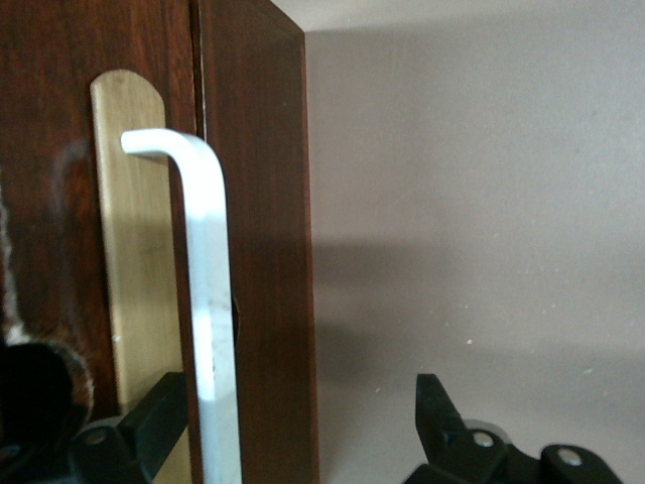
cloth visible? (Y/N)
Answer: N.
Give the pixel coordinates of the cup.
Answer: I'd need a view that shows the cup, and this one doesn't.
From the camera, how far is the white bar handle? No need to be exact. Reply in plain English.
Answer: The white bar handle sits about 13 centimeters away.
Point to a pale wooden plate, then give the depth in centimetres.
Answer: (130,251), 13 centimeters
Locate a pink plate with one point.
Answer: I don't see a pink plate.
